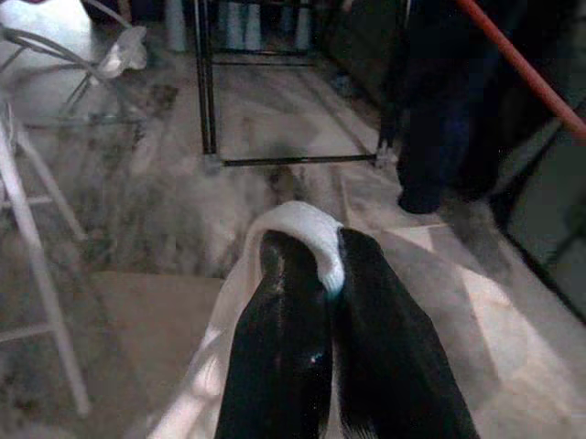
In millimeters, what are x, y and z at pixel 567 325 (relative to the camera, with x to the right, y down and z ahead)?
(688, 272, 913)

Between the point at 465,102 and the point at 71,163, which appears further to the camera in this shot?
the point at 71,163

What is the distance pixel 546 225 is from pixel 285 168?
717 millimetres

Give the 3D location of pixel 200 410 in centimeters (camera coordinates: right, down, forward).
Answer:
(-3.1, 6.3, 12.0)

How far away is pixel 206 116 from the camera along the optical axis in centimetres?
95.9

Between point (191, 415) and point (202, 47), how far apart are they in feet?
3.04

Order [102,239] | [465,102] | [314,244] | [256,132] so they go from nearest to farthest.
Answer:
[314,244] < [465,102] < [102,239] < [256,132]

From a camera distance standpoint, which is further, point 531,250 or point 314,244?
point 531,250

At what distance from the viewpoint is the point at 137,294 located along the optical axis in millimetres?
789

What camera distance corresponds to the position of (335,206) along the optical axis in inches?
41.08

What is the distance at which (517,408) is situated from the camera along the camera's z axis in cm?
76.5

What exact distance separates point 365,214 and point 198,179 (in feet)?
1.58

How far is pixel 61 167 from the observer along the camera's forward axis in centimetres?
98.3

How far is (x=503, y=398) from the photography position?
77.3 centimetres

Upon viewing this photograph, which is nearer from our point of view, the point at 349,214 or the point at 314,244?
the point at 314,244

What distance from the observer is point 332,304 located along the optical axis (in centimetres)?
6.9

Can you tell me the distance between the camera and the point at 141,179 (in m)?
1.00

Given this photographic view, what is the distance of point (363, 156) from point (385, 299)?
113.3 centimetres

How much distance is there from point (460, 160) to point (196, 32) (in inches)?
27.09

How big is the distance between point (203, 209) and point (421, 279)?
0.59 m

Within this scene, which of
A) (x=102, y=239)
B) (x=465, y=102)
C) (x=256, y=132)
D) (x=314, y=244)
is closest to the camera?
(x=314, y=244)

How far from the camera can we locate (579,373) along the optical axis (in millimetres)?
839

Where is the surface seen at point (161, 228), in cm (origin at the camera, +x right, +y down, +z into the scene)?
(-32.5, 2.7, 90.3)
